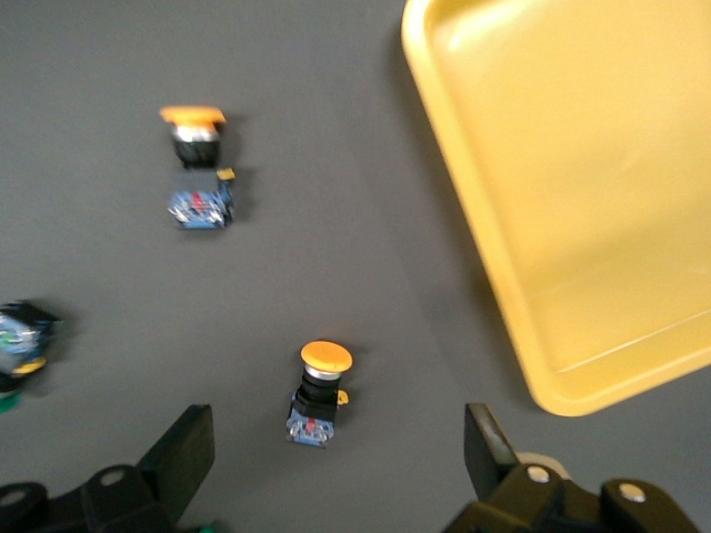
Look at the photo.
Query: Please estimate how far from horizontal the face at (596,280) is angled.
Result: 0°
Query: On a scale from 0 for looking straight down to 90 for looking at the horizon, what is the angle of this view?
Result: 13°
